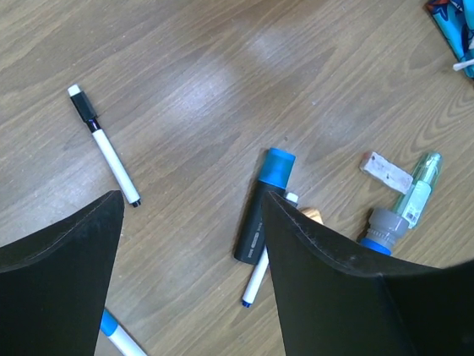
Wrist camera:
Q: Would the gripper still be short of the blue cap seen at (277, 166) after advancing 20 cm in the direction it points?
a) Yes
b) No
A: b
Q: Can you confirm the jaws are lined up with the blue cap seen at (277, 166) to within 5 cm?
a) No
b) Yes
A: a
